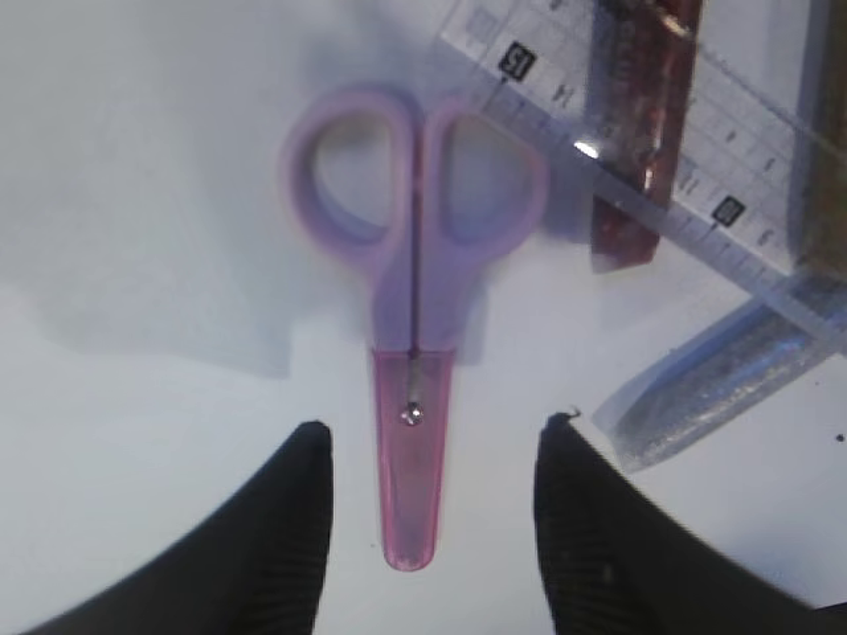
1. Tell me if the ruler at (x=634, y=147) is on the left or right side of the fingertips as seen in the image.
Right.
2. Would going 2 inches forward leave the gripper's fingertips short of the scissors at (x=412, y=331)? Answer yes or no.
No.
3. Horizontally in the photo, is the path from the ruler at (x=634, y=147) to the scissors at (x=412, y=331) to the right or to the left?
Left.
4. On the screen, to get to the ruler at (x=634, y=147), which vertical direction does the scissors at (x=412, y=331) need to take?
Up.
